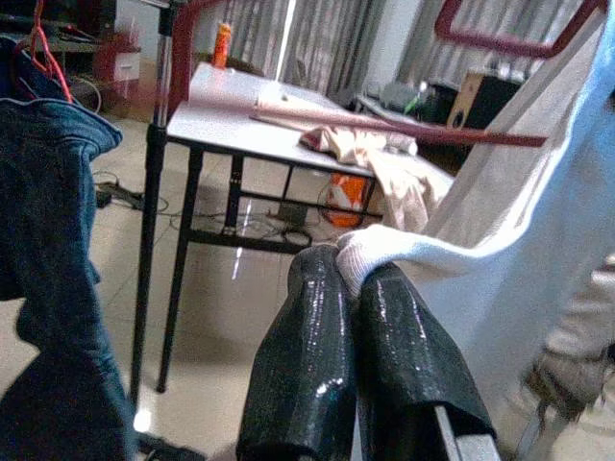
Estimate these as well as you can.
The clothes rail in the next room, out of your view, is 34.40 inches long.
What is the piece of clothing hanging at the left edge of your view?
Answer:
Dark blue jeans
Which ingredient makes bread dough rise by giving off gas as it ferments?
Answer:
Yeast
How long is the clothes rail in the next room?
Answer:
The clothes rail in the next room is 34.40 inches long.
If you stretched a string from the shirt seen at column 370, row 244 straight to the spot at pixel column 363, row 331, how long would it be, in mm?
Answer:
20 mm
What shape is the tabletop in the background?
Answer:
The tabletop is a long rectangle.
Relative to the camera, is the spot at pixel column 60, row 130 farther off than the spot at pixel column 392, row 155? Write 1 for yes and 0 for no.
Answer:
0
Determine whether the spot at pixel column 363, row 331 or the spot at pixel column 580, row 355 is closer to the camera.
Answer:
The spot at pixel column 363, row 331
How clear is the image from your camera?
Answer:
The image is grainy, and some parts, such as the nearby hanging items, are blurry.
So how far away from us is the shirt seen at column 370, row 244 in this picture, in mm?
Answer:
81 mm
